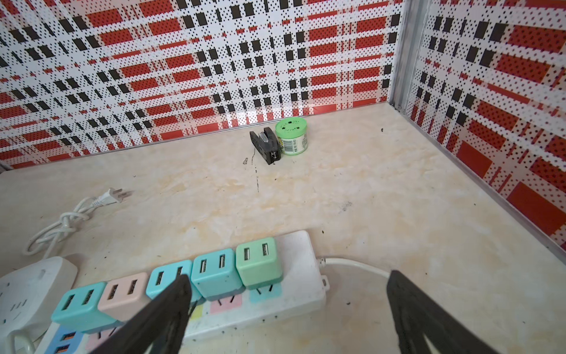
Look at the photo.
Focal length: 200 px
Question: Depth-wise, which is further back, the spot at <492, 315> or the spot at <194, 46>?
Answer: The spot at <194, 46>

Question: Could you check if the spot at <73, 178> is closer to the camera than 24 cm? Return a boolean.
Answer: False

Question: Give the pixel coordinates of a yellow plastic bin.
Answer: Not found

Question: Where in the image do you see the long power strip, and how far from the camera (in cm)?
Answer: <300, 260>, 23 cm

